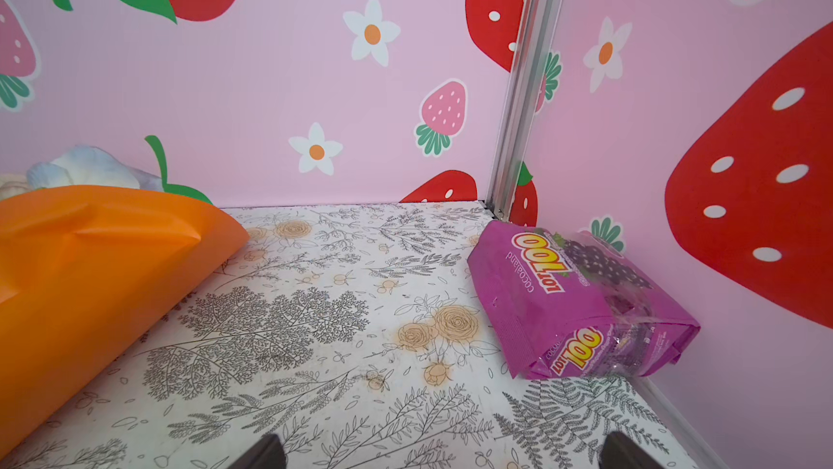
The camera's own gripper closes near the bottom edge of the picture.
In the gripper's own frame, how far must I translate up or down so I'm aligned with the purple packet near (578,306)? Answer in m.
0.040 m down
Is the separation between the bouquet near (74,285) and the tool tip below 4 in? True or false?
false
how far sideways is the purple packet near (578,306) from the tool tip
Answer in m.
0.098 m to the right
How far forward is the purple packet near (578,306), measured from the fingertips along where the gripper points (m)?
0.132 m
